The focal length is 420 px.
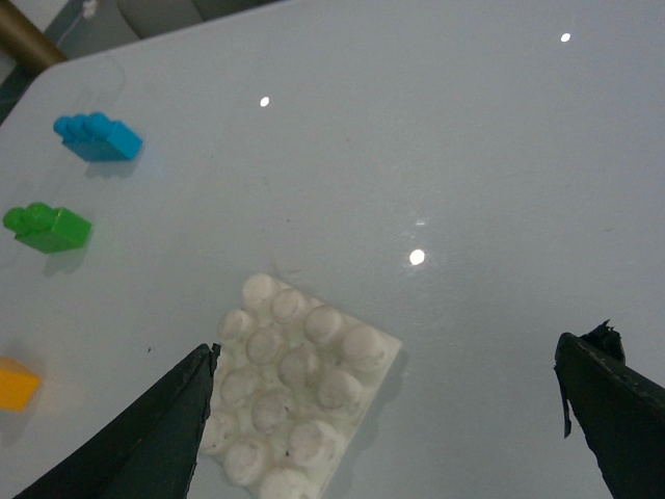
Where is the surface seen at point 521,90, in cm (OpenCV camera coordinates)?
(15.9, -13.9, 34.8)

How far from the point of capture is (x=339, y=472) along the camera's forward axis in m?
0.26

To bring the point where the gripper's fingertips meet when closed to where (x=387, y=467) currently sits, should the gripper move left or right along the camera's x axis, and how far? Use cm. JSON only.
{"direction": "right", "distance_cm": 2.5}

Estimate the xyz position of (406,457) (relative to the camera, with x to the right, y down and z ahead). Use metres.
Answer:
(0.044, 0.122, 0.247)

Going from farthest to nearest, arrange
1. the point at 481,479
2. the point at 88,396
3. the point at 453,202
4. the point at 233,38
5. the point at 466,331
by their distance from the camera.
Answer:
the point at 233,38 → the point at 88,396 → the point at 453,202 → the point at 466,331 → the point at 481,479

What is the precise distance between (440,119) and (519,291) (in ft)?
0.58

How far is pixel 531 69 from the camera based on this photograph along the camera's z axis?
35.5cm

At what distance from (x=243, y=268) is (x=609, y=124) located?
311 millimetres

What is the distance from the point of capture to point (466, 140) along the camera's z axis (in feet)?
1.13

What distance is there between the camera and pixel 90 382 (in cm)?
37.3

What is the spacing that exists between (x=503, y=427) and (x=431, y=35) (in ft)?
1.24

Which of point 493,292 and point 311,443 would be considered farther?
point 493,292

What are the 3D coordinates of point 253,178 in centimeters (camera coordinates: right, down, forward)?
(-8.2, -7.8, 42.6)

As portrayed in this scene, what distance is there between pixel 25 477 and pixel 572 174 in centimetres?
50.2

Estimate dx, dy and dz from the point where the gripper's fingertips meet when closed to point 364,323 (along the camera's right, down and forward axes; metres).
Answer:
(0.013, 0.023, 0.170)

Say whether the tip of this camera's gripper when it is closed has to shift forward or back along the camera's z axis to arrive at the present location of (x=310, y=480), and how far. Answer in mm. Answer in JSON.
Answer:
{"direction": "forward", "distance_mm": 138}

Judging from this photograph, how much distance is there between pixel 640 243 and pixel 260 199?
1.007 ft

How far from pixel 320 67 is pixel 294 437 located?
1.306 ft

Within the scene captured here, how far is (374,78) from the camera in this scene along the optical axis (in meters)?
0.43

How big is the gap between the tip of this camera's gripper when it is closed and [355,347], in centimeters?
16.3

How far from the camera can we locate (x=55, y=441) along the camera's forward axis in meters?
0.36

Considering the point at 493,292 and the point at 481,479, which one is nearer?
the point at 481,479

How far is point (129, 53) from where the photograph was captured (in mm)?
710

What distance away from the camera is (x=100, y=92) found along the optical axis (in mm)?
678

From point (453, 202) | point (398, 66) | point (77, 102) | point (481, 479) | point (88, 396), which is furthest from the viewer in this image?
point (77, 102)

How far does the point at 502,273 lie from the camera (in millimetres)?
278

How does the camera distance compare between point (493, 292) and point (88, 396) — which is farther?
point (88, 396)
